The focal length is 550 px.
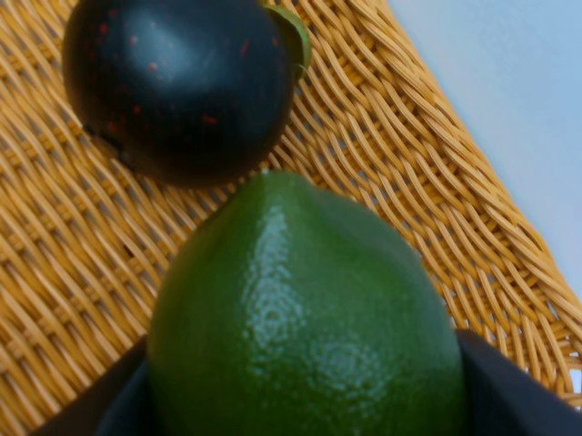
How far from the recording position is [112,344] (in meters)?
0.111

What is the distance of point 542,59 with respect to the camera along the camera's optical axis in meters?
0.218

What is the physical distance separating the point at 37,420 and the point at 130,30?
83 millimetres

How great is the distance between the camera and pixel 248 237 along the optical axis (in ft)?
0.323

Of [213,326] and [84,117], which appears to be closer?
[213,326]

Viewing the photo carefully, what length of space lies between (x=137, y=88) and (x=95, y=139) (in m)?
0.025

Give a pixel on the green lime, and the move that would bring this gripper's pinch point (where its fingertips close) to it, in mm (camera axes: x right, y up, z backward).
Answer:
(305, 318), offset (-1, 14, 29)

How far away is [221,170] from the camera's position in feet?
0.470

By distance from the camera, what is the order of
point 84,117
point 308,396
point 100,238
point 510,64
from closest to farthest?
point 308,396 < point 84,117 < point 100,238 < point 510,64

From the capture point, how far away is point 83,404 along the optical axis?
0.313 ft

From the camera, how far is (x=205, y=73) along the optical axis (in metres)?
0.127

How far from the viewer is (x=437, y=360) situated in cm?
10.0

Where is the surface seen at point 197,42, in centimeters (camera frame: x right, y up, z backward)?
(-2.2, 4.0, -12.6)

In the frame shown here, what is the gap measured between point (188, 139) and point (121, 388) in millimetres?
58

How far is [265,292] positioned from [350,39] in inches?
4.22

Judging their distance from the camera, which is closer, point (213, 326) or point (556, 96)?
point (213, 326)

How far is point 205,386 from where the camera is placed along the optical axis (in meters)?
0.094

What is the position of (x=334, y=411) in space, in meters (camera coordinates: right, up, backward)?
(0.007, -0.031, -0.089)
